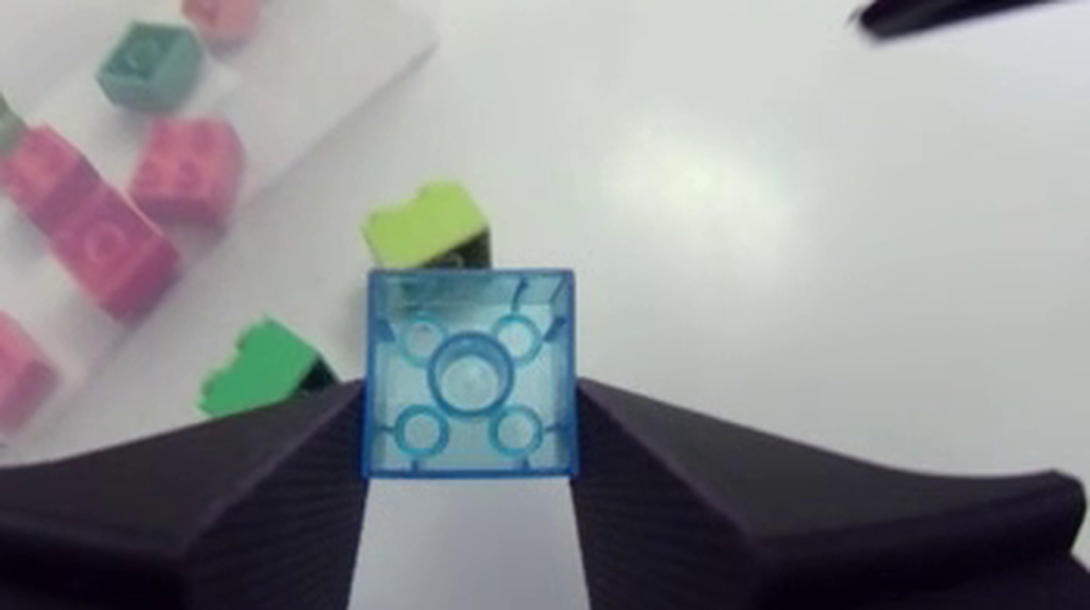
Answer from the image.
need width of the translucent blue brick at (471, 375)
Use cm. 3.2 cm
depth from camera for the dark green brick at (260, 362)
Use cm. 17.7 cm
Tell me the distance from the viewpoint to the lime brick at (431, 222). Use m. 0.196 m
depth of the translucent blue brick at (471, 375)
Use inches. 4.1 in
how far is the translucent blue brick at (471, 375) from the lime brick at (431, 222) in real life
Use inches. 3.7 in
